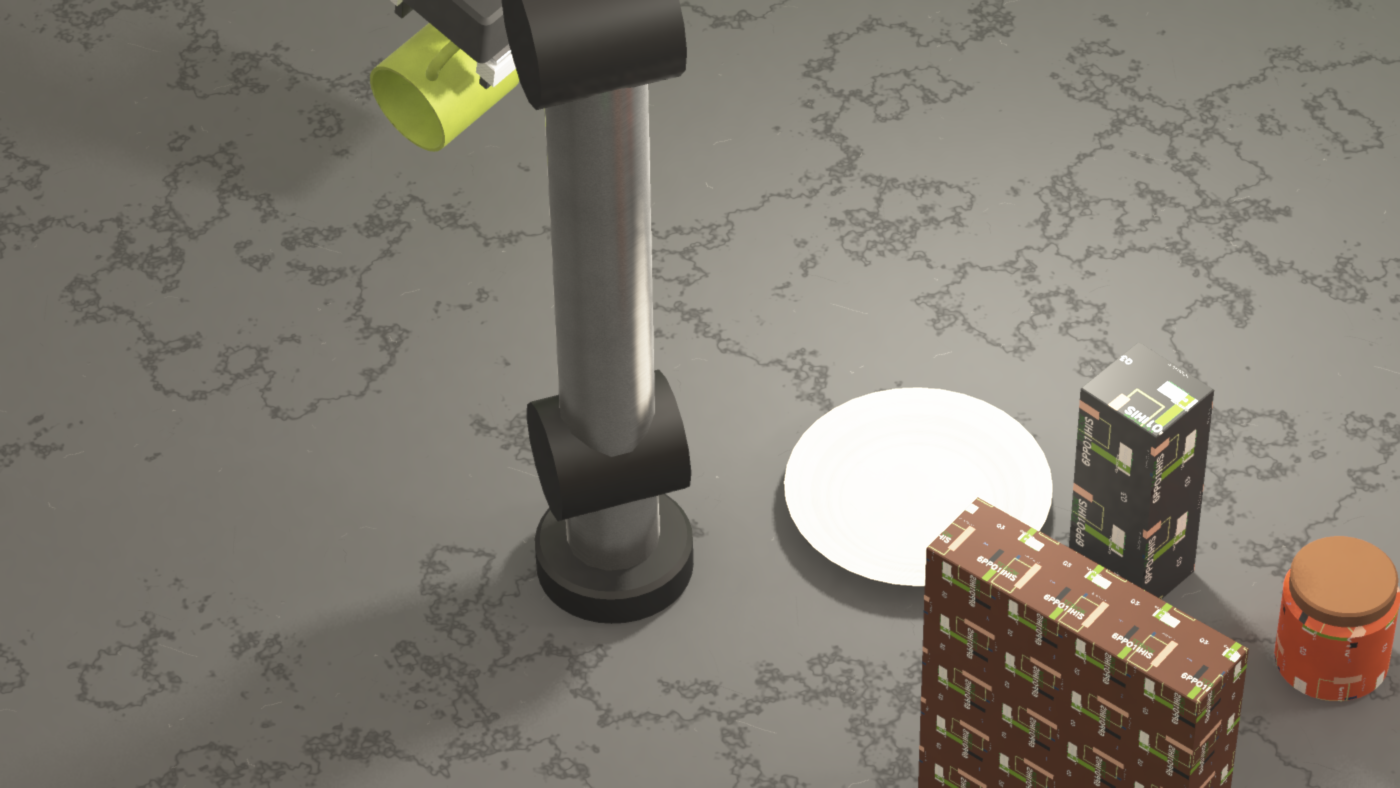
**Is distance camera to the jar @ (1337, 619) smaller than 2 metres?**
No.

**The box @ (1141, 470) and the spot at (656, 117): which is further from the camera?**
spot at (656, 117)

**distance from camera to the mug @ (433, 89) (metres)?**
2.94

**Tell me how far into the scene the plate @ (908, 477) sits, measured from the camera. In metres, please.**
2.85

**Tell me if the spot at (432, 26) is nearer to the camera than 6.2 metres.**
Yes.

**Find the distance between the spot at (991, 435) and the camera. In metres, please.**
2.86

**Does the gap between the lens and the spot at (375, 337) exceed 1 metre?**
Yes.

**Work out how far the spot at (664, 94) is from the jar @ (1337, 619). In metres, please.**
0.81

